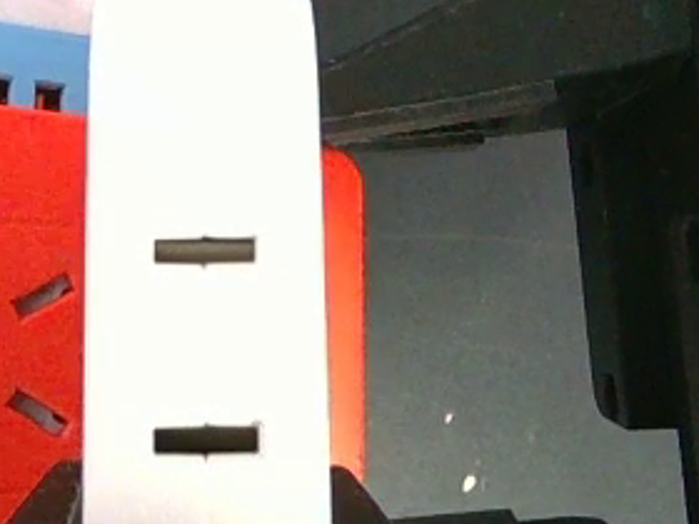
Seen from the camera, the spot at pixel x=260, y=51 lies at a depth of 7.9 cm.
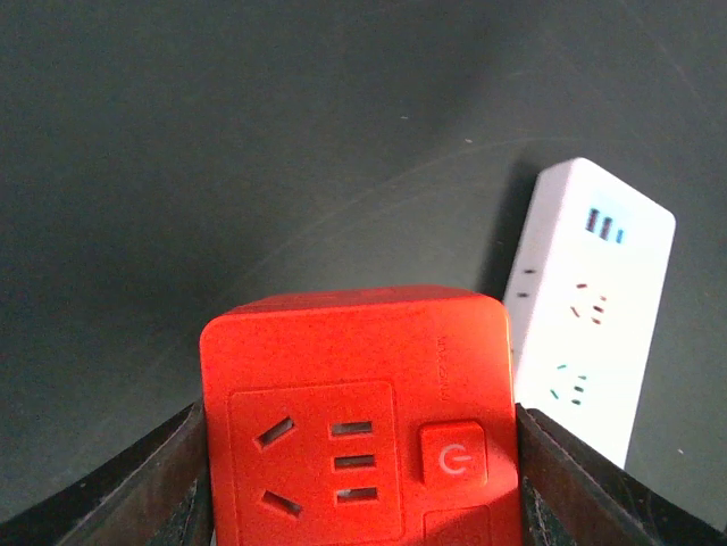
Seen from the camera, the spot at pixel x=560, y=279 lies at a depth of 21.8 cm.
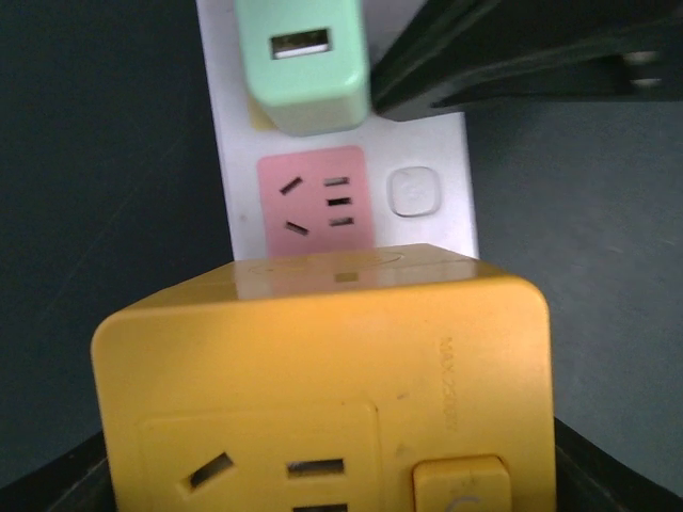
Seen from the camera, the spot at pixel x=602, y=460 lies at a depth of 6.0 cm.
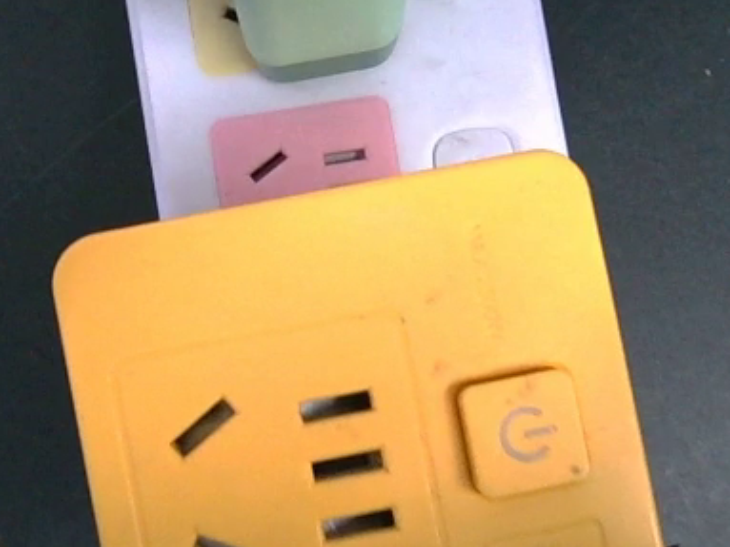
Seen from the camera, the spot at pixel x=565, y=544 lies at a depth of 7.9 cm.
